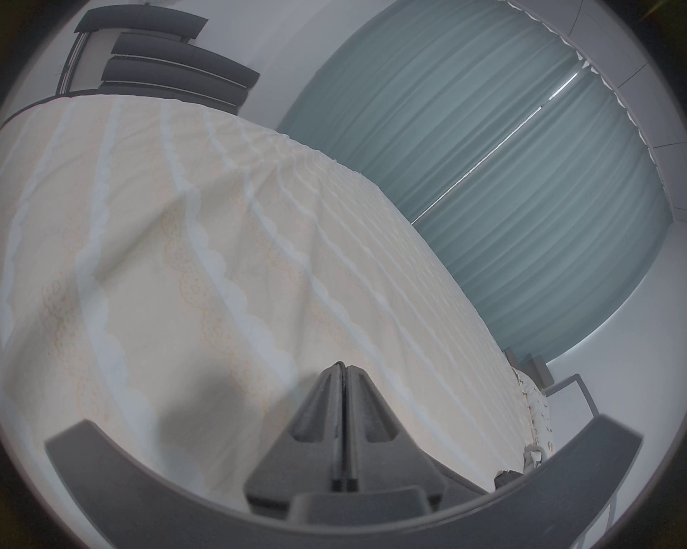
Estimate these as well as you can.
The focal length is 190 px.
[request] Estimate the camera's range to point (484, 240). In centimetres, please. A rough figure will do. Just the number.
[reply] 106
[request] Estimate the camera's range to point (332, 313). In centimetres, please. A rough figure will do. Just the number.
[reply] 16
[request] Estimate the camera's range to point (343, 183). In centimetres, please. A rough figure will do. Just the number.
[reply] 50
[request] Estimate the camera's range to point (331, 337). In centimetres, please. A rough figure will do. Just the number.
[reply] 15
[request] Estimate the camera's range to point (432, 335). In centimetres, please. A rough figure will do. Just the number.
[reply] 28
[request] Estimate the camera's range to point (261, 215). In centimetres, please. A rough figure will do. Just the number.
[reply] 18
